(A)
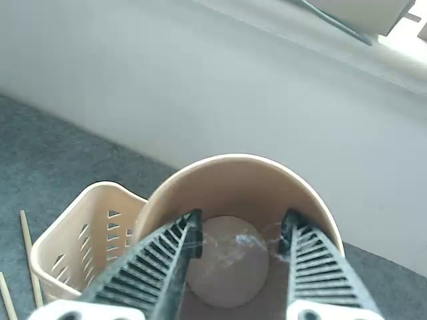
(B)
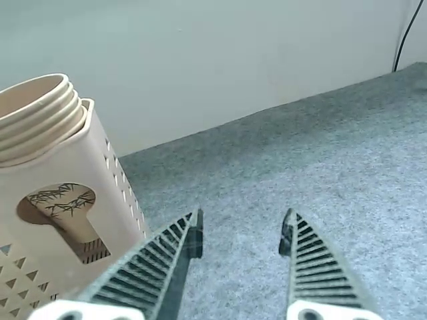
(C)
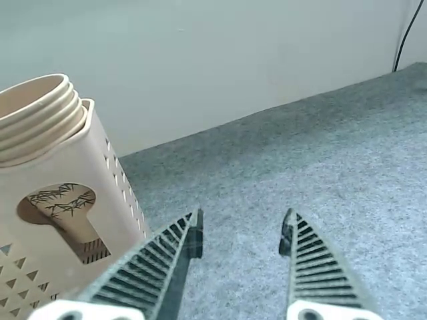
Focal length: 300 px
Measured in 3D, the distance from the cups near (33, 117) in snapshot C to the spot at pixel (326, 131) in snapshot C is 35.9cm.
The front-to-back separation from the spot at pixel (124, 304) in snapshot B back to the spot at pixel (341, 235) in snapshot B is 19.6cm.
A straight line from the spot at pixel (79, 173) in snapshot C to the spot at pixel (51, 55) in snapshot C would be 27.2cm long.
